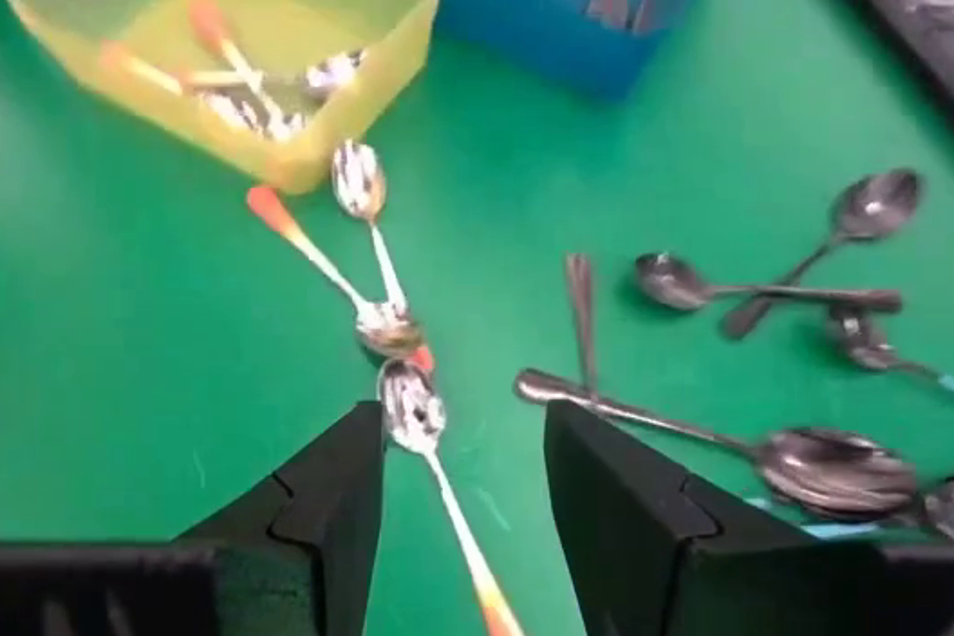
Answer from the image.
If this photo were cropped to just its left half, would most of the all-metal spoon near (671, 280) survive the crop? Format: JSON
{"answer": "no"}
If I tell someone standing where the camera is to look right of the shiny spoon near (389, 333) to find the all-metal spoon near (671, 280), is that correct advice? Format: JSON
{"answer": "yes"}
